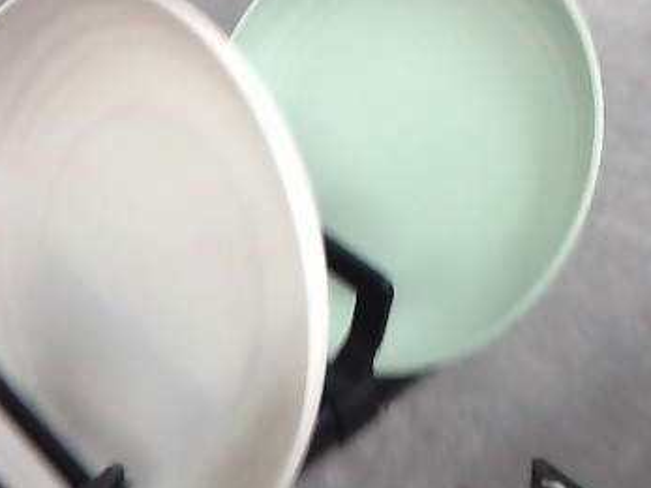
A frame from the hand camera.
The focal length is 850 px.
Query: What's the depth to the white plate near (109, 278)?
Result: About 32.6 centimetres.
Query: Find the distance between the surface at (276, 199) and the camera.
Result: About 26.1 centimetres.
Query: Of the two, the surface at (484, 199) and the surface at (642, 175), which is closest to the camera?
Result: The surface at (484, 199).
Query: Which is closer: the surface at (524, 250), the surface at (580, 303)?
Result: The surface at (524, 250).
Query: What's the camera's distance to the surface at (77, 428)?
Result: About 33.4 centimetres.
Query: Say the depth of the surface at (460, 455).
Result: About 38.1 centimetres.
Query: Please determine how far apart the surface at (276, 199) and the surface at (580, 303) are.
Result: About 25.8 centimetres.
